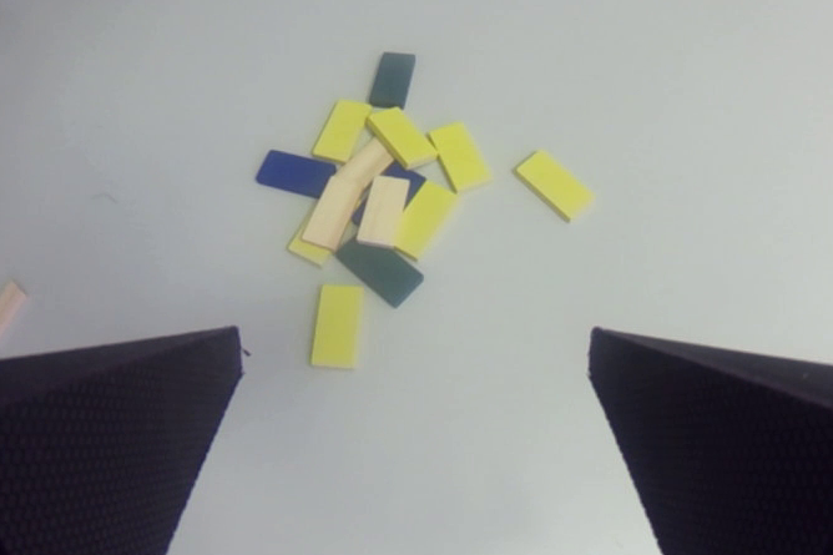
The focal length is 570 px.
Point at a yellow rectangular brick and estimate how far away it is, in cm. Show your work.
Pixel: (336, 338)
Edge pixels: (332, 366), (340, 284)
Size in pixels = √((340 - 332)² + (366 - 284)²) = 82 px
Actual size ≈ 4.1 cm
Distance = focal length × actual size / size in pixels = 570 × 4.1 / 82 = 28.5 cm
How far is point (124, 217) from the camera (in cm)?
31.0
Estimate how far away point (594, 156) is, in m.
0.32
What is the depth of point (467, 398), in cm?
25.4
